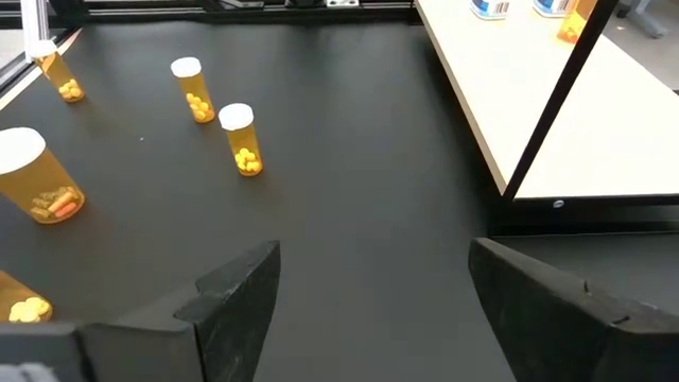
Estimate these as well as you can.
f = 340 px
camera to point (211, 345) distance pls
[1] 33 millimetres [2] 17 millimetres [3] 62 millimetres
3
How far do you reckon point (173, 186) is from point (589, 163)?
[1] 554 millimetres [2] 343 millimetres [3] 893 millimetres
2
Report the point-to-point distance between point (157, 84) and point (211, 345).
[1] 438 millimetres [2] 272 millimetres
1
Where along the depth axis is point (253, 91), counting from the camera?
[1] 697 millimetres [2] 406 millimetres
2
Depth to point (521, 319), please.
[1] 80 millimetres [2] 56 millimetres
1
